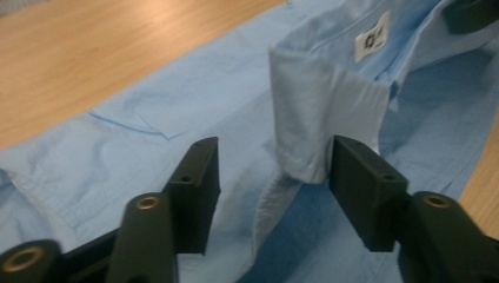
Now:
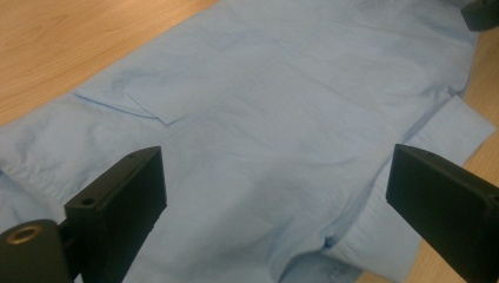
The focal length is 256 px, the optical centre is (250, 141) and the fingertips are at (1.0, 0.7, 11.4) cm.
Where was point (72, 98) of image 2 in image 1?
[86, 117]
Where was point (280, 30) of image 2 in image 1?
[288, 53]
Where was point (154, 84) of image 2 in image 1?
[162, 103]
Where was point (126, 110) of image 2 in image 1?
[133, 127]
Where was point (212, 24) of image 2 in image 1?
[222, 49]
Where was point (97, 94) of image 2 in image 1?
[109, 113]
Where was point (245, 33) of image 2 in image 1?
[253, 57]
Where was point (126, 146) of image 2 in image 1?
[128, 160]
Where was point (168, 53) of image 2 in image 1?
[179, 75]
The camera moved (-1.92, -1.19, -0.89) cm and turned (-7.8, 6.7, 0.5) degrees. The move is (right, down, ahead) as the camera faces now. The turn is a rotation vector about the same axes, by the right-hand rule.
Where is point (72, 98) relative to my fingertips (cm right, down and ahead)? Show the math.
Match in image 1: (86, 117)
Lens distortion: small
Corrected for the turn = (86, 117) rotated by (7.8, -6.7, -0.5) degrees = (35, 79)
Disparity in x = 35 - 72 = -37 px
Pixels from centre = 35 - 250 = -215 px
Depth = (focal length * move right - pixels from centre * move ahead) / disparity = (256 * (-1.92) - (-215) * (-0.89)) / (-37) = (-491.52 - 191.35) / (-37) = -682.87 / (-37) = 18.5 cm
Right of the camera = (x - centre x) * depth / focal length = (72 - 250) * 18.5 / 256 = -12.9 cm
Down from the camera = (y - centre y) * depth / focal length = (98 - 141) * 18.5 / 256 = -3.1 cm
From the fingertips = (right, down, depth) - fingertips = (-12.9, -3.1, 18.5) - (1.0, 0.7, 11.4) = (-13.9, -3.8, 7.1) cm
Between the fingers? no
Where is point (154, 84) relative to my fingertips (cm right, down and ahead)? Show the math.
Match in image 1: (162, 103)
Lens distortion: small
Corrected for the turn = (162, 103) rotated by (7.8, -6.7, -0.5) degrees = (123, 64)
Disparity in x = 123 - 154 = -31 px
Pixels from centre = 123 - 250 = -127 px
Depth = (focal length * move right - pixels from centre * move ahead) / disparity = (256 * (-1.92) - (-127) * (-0.89)) / (-31) = (-491.52 - 113.03) / (-31) = -604.55 / (-31) = 19.5 cm
Right of the camera = (x - centre x) * depth / focal length = (154 - 250) * 19.5 / 256 = -7.3 cm
Down from the camera = (y - centre y) * depth / focal length = (84 - 141) * 19.5 / 256 = -4.3 cm
From the fingertips = (right, down, depth) - fingertips = (-7.3, -4.3, 19.5) - (1.0, 0.7, 11.4) = (-8.3, -5.0, 8.1) cm
Between the fingers? no
